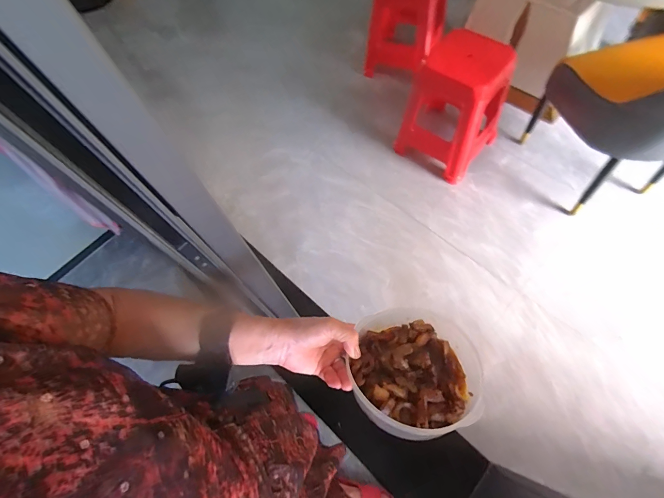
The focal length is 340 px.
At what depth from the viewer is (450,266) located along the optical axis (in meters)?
1.47

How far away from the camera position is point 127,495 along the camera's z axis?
0.23 m

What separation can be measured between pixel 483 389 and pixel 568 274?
0.65m

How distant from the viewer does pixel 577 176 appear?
1656mm

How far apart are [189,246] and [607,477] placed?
1.59 meters

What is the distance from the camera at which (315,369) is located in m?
0.45

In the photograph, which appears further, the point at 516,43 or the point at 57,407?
the point at 516,43

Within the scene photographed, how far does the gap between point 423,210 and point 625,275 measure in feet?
3.00

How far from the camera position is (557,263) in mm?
1511

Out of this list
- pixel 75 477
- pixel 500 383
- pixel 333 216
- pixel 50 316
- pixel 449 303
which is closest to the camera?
pixel 75 477

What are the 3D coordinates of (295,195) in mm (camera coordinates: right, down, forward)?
(-184, -268, 1715)

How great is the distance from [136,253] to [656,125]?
210.6 centimetres

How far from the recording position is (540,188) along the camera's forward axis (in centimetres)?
162.0

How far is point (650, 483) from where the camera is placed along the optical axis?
46.47 inches

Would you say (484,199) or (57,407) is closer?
(57,407)

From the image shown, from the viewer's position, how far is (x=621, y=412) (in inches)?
50.19

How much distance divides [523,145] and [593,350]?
3.312 feet

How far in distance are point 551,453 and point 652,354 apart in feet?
1.93

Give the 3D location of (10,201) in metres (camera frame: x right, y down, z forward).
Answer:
(-1.144, -0.168, 1.219)

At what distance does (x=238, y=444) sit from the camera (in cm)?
38.9

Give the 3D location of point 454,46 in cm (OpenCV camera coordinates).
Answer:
(51.5, -85.0, 144.1)

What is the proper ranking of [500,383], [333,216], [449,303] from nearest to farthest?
[500,383] → [449,303] → [333,216]

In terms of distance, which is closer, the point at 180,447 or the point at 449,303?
the point at 180,447
